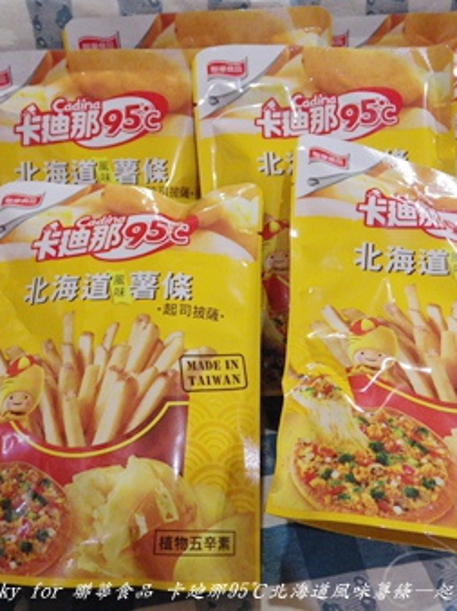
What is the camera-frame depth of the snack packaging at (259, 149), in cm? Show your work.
Opposite edges: (273, 45), (273, 393)
Real size parallel to the image plane ~ 17.0 cm
Apparent size = 393 - 45 = 348 px
Focal length ~ 520 px
Distance from the camera = focal length * real size / apparent size = 520 * 17.0 / 348 = 25.4 cm
